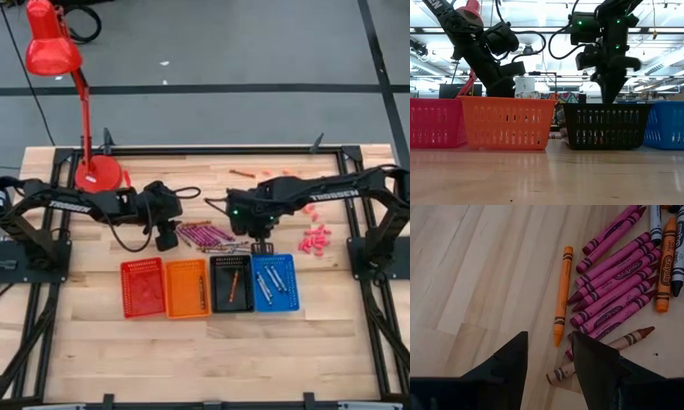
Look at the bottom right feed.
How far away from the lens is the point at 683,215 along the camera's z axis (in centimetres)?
17.5

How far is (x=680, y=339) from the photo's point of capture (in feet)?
0.484

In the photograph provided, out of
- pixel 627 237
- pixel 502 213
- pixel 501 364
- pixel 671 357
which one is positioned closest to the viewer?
pixel 501 364

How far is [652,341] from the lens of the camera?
0.489 feet

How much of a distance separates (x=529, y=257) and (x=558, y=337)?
0.084m

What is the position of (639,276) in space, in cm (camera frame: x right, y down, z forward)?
(7.7, -2.6, 16.1)

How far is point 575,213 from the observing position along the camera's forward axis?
0.193m

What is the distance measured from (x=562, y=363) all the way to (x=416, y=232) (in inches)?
8.53

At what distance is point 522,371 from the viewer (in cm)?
8.1

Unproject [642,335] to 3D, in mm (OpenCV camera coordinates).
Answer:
(73, 21, 146)

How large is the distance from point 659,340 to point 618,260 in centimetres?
7.3

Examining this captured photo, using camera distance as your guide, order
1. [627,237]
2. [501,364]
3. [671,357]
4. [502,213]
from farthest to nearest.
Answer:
[502,213]
[627,237]
[671,357]
[501,364]

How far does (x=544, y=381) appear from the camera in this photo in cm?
14.6

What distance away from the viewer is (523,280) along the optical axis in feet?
0.573

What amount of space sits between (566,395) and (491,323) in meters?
0.087

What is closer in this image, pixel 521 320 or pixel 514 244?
pixel 521 320

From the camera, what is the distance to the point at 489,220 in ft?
0.659

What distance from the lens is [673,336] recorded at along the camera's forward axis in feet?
0.488

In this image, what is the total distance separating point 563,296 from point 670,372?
9.8 centimetres

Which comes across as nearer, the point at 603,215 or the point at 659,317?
the point at 659,317

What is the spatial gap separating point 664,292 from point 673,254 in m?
0.040

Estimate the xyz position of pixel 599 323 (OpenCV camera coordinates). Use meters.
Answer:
(0.042, 0.013, 0.152)
